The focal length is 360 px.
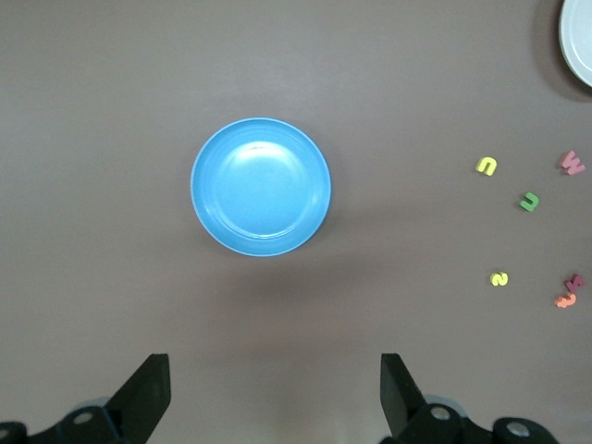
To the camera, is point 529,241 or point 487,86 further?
point 529,241

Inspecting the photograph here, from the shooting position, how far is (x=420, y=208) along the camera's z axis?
0.542 metres

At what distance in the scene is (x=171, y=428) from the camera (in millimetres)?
614

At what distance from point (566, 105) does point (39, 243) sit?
0.808 metres

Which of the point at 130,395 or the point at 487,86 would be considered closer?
the point at 130,395

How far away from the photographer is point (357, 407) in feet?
2.013

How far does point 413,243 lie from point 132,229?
1.408 feet

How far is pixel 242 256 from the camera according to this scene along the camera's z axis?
55.1cm

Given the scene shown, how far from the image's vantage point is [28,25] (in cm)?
47.6

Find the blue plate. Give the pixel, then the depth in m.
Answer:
(261,185), 0.524 m

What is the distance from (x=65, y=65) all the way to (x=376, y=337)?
1.999 ft

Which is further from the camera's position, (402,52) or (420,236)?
(420,236)

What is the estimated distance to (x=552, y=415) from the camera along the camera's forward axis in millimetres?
627

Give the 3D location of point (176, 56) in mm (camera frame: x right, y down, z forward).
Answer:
(-168, -232, 488)

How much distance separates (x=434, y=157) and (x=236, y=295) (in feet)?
1.202

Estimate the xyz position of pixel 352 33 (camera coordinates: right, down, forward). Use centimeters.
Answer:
(7.4, -26.3, 48.7)

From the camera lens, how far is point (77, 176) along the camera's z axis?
0.519m

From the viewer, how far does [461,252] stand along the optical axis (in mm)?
559
